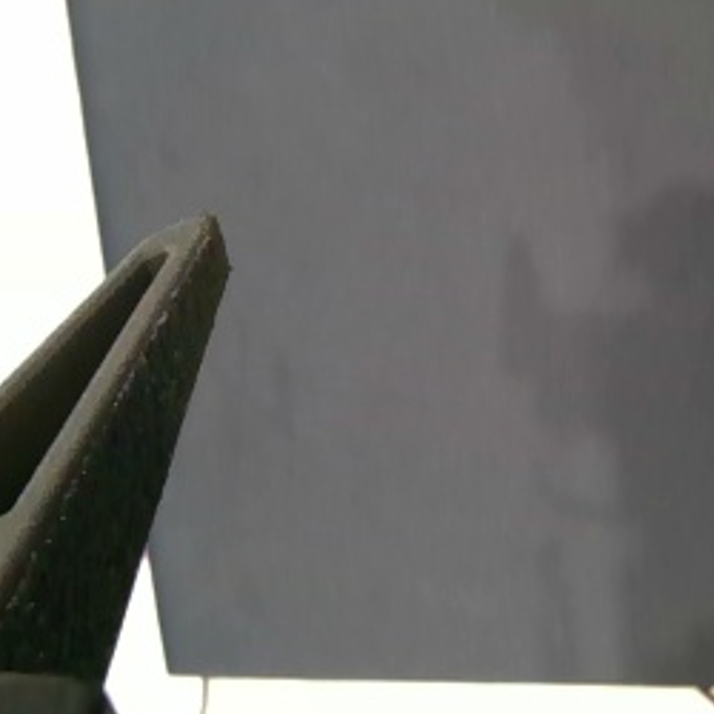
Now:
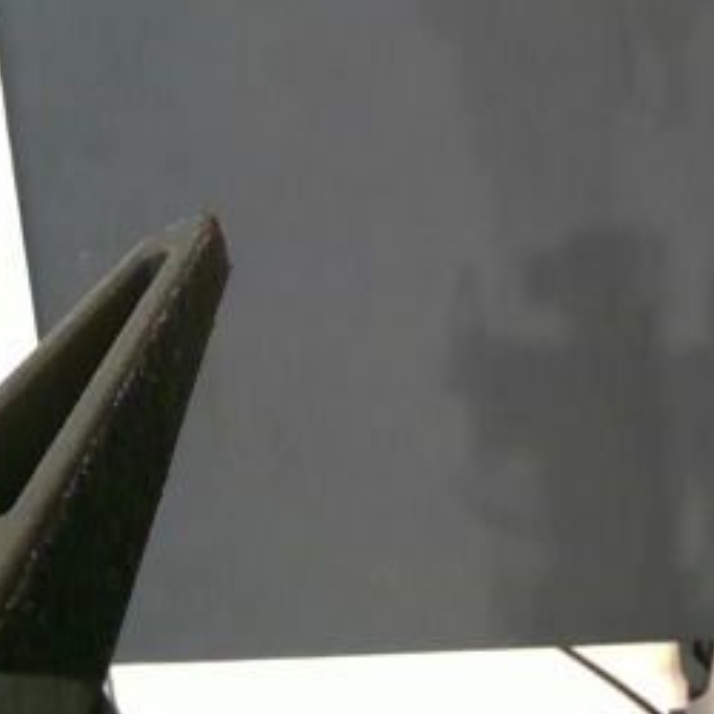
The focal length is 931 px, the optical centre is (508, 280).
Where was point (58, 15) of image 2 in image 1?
[132, 14]
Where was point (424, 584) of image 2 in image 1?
[504, 611]
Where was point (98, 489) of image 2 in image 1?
on the gripper
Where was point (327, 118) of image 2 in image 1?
[406, 121]
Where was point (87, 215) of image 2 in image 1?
[162, 221]
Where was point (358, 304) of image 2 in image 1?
[438, 318]
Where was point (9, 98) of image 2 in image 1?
[85, 100]
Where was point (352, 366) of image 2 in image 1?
[432, 384]
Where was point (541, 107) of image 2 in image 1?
[637, 109]
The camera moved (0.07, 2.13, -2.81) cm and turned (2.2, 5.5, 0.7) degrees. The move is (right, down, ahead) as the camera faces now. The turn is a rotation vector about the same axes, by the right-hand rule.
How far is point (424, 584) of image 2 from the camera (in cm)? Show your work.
Same point in image 1: (504, 611)
Lens distortion: small
With the camera's turn undone = (504, 611) rotated by (-2.2, -5.5, -0.7) degrees = (418, 654)
Shift in y = 654 - 584 = 70 px
Pixels from centre = 654 - 280 = 374 px
Depth = (focal length * move down - pixels from centre * move ahead) / shift = (931 * 2.13 - 374 * (-2.81)) / 70 = (1983.03 - (-1050.94)) / 70 = 3033.97 / 70 = 43.3 cm
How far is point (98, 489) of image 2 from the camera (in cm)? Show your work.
Same point in image 1: it moves with the camera, so can't triangulate
Depth by eye ≈ 8.3 cm
